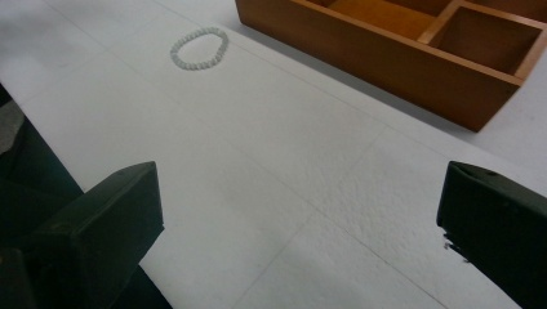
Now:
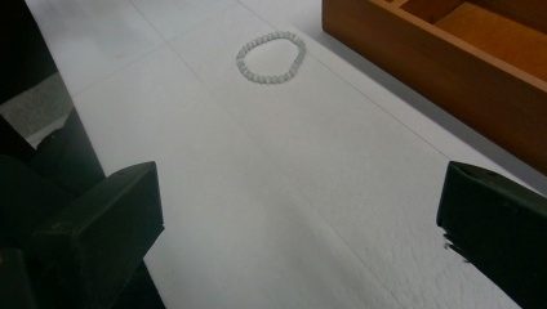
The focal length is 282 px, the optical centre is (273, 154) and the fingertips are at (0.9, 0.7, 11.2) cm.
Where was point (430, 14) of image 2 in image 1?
[321, 1]
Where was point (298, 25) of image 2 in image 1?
[220, 21]
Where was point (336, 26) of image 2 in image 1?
[252, 19]
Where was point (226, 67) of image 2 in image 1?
[162, 62]
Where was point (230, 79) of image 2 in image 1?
[167, 71]
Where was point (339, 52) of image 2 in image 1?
[256, 38]
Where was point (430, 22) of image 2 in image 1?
[323, 6]
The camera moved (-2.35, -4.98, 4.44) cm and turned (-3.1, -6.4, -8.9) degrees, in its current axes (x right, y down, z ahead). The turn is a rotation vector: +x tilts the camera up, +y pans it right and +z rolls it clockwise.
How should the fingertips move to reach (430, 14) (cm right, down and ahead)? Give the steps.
Same point in image 1: (321, 1)
Lens distortion: small
With the camera's turn undone = (321, 1) rotated by (3.1, 6.4, 8.9) degrees = (382, -12)
Shift in x = 382 - 430 = -48 px
Pixels from centre = 382 - 273 = 109 px
Depth = (focal length · move right - pixels from centre · move ahead) / shift = (282 · (-2.35) - 109 · 4.44) / (-48) = (-662.7 - 483.96) / (-48) = -1146.66 / (-48) = 23.9 cm
Right of the camera ≈ 13.5 cm
Down from the camera ≈ -11.9 cm
From the fingertips = (right, down, depth) - fingertips = (13.5, -11.9, 23.9) - (0.9, 0.7, 11.2) = (12.6, -12.6, 12.7) cm
If I closed now, would that point be between the fingertips? no
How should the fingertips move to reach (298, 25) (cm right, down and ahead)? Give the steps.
Same point in image 1: (220, 21)
Lens distortion: small
With the camera's turn undone = (220, 21) rotated by (3.1, 6.4, 8.9) degrees = (274, -1)
Shift in y = -1 - 25 = -26 px
Pixels from centre = -1 - 154 = -155 px
Depth = (focal length · move down - pixels from centre · move ahead) / shift = (282 · (-4.98) - (-155) · 4.44) / (-26) = (-1404.36 - (-688.2)) / (-26) = -716.16 / (-26) = 27.5 cm
Right of the camera ≈ 2.5 cm
Down from the camera ≈ -12.7 cm
From the fingertips = (right, down, depth) - fingertips = (2.5, -12.7, 27.5) - (0.9, 0.7, 11.2) = (1.6, -13.4, 16.3) cm
If I closed now, would that point be between the fingertips? no
